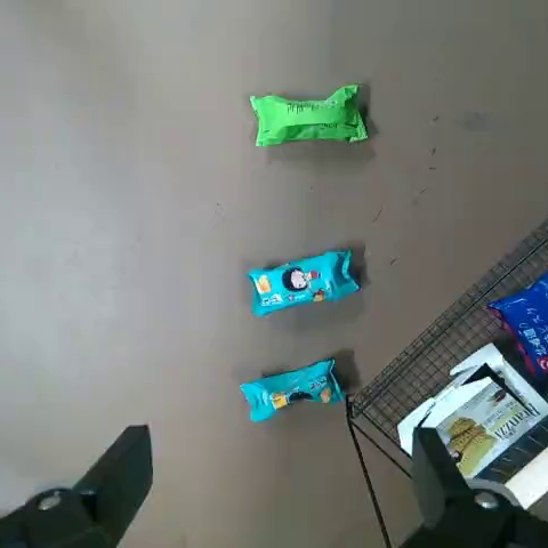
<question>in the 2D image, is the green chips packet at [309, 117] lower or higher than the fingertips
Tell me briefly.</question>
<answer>In the 2D image, the green chips packet at [309, 117] appears higher than the fingertips.</answer>
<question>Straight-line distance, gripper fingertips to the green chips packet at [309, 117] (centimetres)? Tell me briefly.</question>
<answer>38.2 cm away.</answer>
